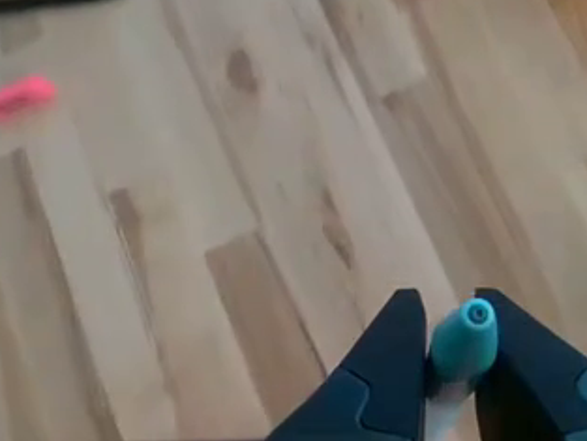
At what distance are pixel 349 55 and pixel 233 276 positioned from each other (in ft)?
0.52

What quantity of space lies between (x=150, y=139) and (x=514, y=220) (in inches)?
9.44

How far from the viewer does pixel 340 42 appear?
15.61 inches

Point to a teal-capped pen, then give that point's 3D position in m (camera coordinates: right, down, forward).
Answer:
(462, 342), at (0.024, 0.018, 0.085)

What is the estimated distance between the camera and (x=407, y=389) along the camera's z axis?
70mm

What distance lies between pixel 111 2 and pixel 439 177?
25.9cm

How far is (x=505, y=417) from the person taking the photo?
8.2cm

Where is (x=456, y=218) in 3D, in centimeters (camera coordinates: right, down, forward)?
(9.9, -0.1, 35.8)

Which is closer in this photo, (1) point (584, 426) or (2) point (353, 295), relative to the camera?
(1) point (584, 426)

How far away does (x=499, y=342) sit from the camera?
84 millimetres

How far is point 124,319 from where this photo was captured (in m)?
0.40

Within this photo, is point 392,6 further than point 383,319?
Yes

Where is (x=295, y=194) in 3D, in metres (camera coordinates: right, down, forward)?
(0.003, -0.016, 0.387)

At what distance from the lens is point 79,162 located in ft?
1.41

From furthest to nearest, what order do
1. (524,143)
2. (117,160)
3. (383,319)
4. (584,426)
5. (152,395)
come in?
(117,160)
(152,395)
(524,143)
(383,319)
(584,426)

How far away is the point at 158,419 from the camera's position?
385 mm

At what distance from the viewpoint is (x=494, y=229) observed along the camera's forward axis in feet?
1.15

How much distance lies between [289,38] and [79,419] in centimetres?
27.3
